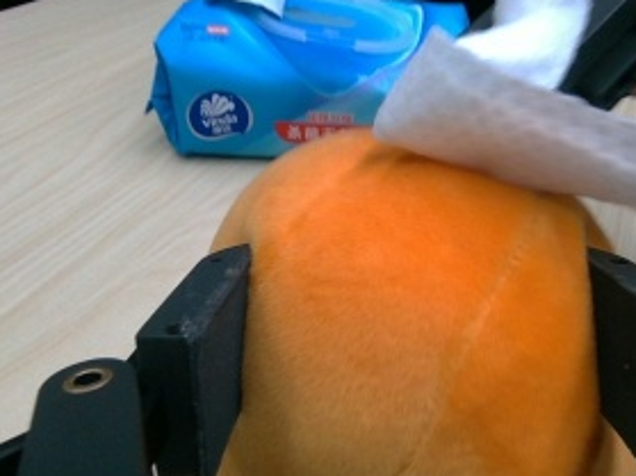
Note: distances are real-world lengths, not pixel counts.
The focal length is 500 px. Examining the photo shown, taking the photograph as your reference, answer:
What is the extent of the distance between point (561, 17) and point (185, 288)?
0.08 metres

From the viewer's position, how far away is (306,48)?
27.0 cm

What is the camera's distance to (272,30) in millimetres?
275

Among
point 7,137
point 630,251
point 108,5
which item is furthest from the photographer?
point 108,5

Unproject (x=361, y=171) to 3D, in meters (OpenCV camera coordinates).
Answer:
(0.008, -0.012, 0.091)

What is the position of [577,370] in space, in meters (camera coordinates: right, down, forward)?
(0.043, 0.022, 0.077)

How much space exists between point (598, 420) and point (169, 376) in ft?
0.23

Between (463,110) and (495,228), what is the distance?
0.075ft

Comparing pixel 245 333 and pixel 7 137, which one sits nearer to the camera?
pixel 245 333

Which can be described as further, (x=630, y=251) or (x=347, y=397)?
(x=630, y=251)

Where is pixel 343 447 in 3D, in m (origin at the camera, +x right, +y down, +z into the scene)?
(0.004, 0.031, 0.073)

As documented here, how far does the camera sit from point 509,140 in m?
0.09

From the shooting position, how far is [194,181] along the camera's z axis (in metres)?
0.29

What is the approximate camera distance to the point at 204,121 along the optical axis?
281 mm

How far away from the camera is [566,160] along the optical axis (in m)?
0.09

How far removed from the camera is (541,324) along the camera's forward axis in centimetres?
7.7

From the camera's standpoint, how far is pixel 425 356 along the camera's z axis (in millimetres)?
73

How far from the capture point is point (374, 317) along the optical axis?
7.7 cm

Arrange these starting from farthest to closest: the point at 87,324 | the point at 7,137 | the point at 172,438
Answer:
the point at 7,137, the point at 87,324, the point at 172,438

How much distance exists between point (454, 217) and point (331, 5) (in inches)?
10.32

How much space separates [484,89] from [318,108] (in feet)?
0.64

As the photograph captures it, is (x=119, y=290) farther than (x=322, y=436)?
Yes

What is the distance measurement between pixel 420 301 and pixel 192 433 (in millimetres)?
38
